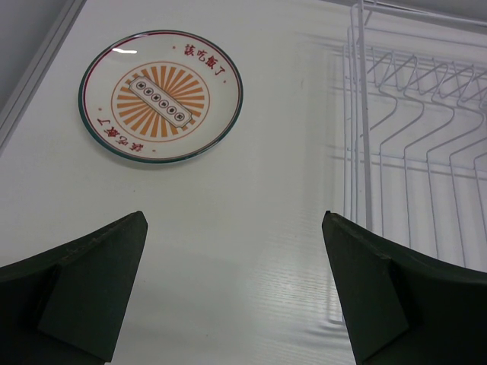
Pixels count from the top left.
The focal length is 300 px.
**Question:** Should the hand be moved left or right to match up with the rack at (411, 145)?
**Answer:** right

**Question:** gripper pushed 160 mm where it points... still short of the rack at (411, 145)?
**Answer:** yes

